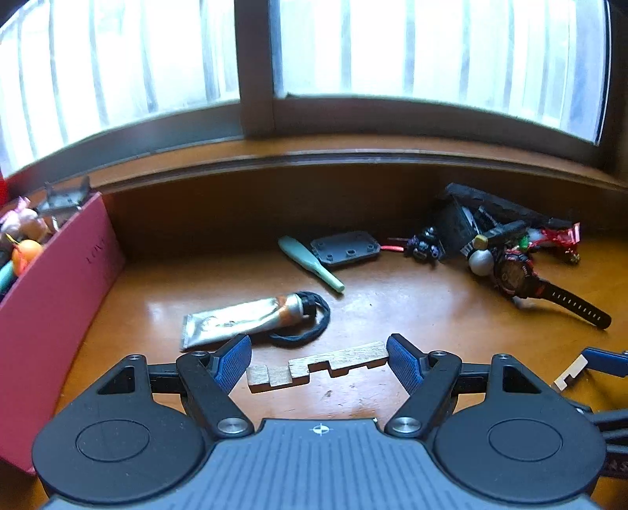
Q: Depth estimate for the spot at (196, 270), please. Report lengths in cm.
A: 29.1 cm
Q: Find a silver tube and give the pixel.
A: (243, 321)
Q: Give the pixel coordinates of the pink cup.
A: There isn't a pink cup in this view.
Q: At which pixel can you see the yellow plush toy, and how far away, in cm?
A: I can't tell, because I don't see any yellow plush toy.
